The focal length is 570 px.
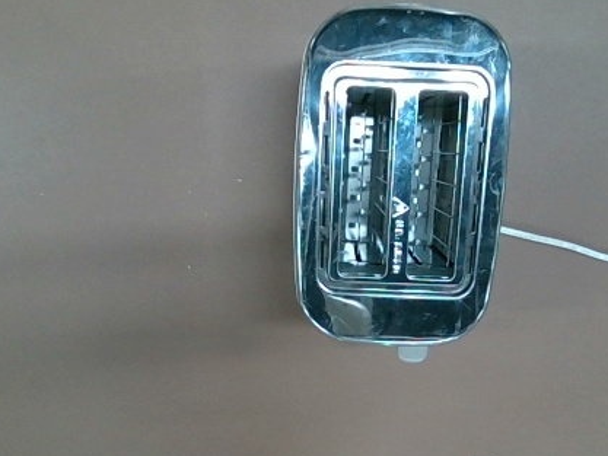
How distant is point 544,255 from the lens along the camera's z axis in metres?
0.588

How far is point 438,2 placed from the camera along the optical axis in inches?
22.17

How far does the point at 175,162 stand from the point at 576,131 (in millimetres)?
415

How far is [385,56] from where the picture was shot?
0.398 metres

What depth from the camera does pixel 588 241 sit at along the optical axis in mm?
583

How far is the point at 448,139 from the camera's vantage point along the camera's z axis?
0.464m

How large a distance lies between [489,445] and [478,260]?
312mm

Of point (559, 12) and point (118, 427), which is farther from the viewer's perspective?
point (118, 427)

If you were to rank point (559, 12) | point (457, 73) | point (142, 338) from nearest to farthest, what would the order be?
point (457, 73) → point (559, 12) → point (142, 338)

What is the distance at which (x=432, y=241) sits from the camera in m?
0.507

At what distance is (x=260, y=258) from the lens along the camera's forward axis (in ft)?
1.991

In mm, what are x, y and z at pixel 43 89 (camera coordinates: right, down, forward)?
(-263, -139, 598)

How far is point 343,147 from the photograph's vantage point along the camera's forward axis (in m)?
0.412

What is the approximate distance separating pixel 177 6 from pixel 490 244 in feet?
1.267

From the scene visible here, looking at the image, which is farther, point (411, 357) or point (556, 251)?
point (556, 251)

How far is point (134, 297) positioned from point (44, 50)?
0.874ft

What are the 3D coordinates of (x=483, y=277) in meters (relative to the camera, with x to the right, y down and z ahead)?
(0.137, 0.038, 0.420)

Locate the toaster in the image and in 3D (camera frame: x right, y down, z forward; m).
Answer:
[403,200], at (0.074, -0.020, 0.416)
